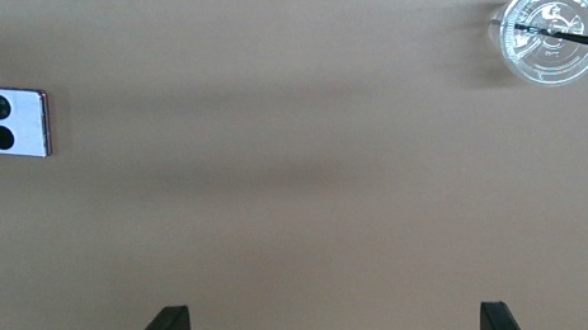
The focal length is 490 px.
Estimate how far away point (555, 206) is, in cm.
63.0
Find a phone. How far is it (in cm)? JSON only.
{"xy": [17, 122], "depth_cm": 60.7}
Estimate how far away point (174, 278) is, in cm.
67.2
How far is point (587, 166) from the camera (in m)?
0.617
